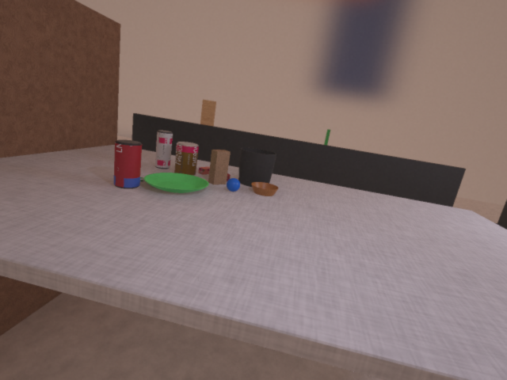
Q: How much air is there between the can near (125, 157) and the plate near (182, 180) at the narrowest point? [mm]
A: 9
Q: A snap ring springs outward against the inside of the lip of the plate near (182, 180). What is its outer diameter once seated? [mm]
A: 175
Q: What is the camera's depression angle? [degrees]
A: 15
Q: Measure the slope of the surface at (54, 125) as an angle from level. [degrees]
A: 90
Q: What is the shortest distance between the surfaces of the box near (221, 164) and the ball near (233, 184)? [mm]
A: 55
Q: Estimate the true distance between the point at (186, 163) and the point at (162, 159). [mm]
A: 118
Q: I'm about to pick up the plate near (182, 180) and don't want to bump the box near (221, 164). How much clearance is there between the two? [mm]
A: 42
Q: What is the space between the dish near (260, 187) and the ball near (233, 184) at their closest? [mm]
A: 40
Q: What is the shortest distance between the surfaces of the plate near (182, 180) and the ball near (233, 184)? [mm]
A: 56
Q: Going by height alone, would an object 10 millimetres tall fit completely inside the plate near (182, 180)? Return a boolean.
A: True
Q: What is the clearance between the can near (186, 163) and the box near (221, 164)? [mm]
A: 76
